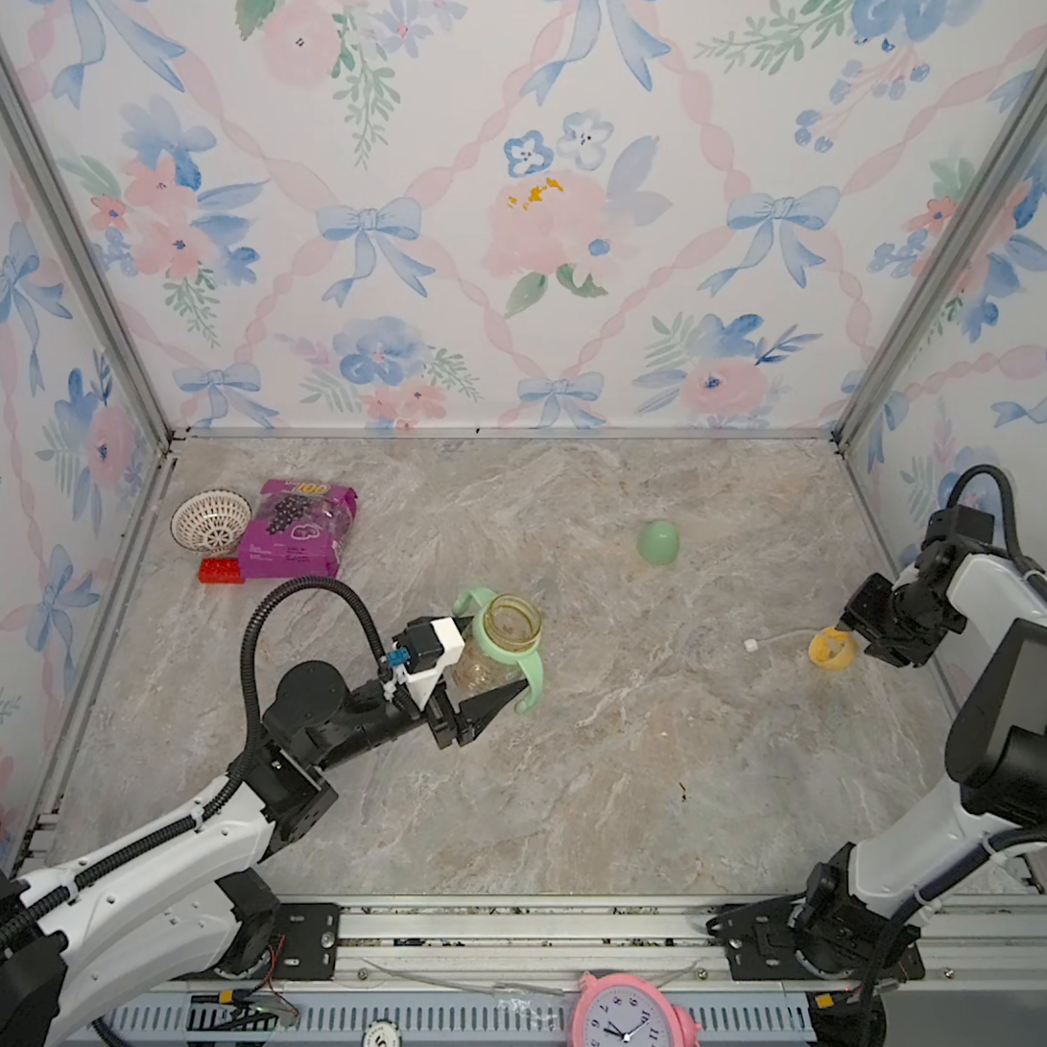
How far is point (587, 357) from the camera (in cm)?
116.3
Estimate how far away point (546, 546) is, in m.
1.09
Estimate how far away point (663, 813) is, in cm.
84.9
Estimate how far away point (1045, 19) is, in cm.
79.1
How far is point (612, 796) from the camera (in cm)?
86.1
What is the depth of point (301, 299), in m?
1.08
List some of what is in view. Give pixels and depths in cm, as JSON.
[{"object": "red toy brick", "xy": [208, 570], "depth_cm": 103.2}, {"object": "purple snack bag", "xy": [297, 529], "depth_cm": 101.9}, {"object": "white mesh basket", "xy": [210, 521], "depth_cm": 109.3}]
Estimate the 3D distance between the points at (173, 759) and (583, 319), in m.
0.84
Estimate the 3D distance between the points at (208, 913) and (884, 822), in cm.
75.0
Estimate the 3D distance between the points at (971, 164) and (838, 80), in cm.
22.8
